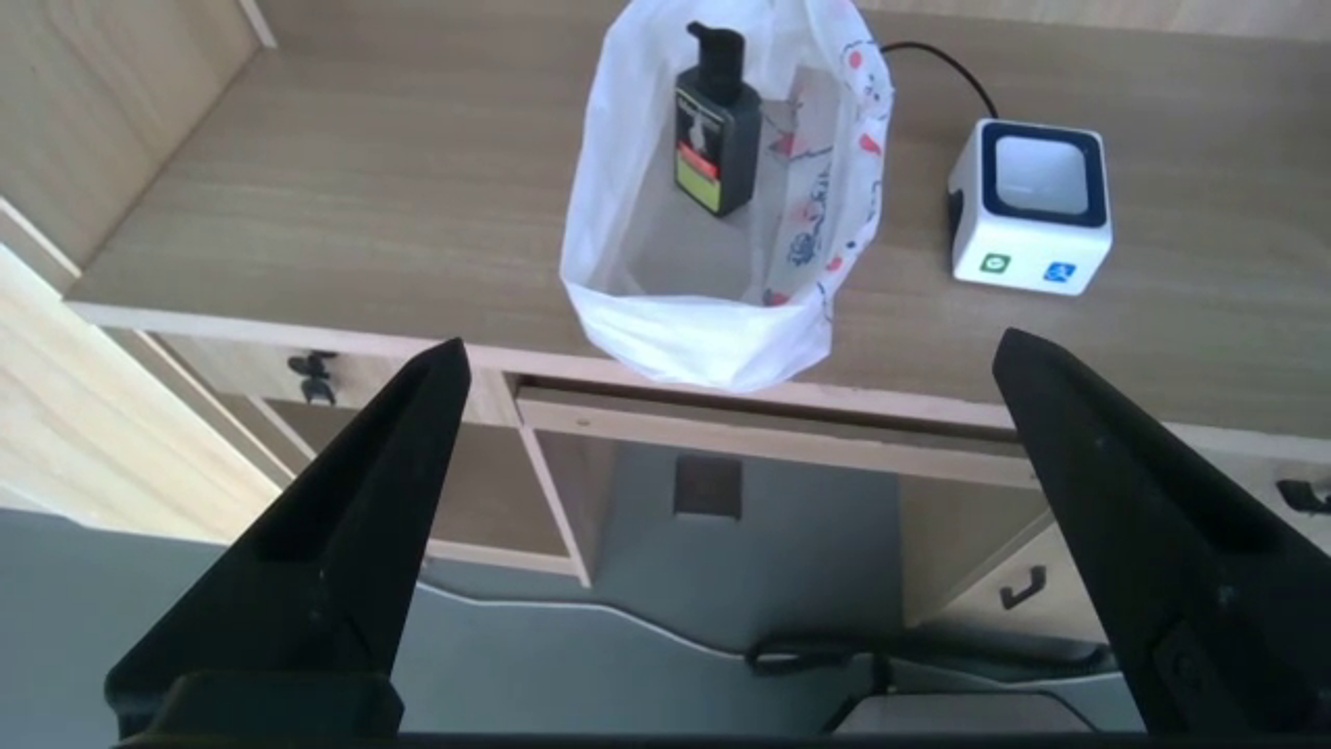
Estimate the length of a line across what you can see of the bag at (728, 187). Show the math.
Real size ≈ 19.2 cm
Opposite edges: (576, 168), (879, 206)
Size in pixels = sqrt((879 - 576)^2 + (206 - 168)^2) = 305 px
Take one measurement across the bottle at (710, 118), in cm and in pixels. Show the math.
Real size ≈ 6.1 cm
Opposite edges: (676, 118), (760, 118)
Size in pixels = 760 - 676 = 84 px
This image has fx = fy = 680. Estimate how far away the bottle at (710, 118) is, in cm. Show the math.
Depth = focal length * real size / size in pixels = 680 * 6.1 / 84 = 49.4 cm
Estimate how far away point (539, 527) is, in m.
1.005
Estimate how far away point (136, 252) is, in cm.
51.1
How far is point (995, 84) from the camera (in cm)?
64.0
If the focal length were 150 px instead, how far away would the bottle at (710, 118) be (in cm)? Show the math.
Depth = focal length * real size / size in pixels = 150 * 6.1 / 84 = 10.9 cm
